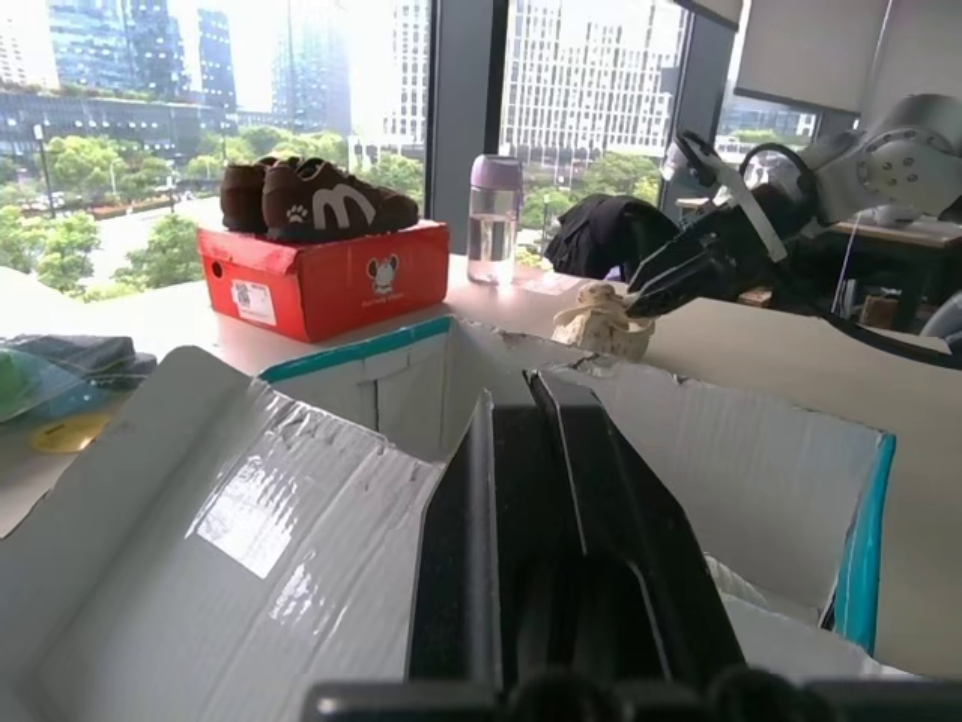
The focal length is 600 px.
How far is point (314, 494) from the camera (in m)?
0.148
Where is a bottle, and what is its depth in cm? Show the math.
Pixel: (493, 218)
Opposite edges: (469, 218), (518, 220)
Size in pixels = √((518 - 469)² + (220 - 218)²) = 49 px
Actual size ≈ 6.1 cm
Depth = focal length · actual size / size in pixels = 600 · 6.1 / 49 = 74.7 cm
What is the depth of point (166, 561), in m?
0.162
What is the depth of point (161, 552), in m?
0.162
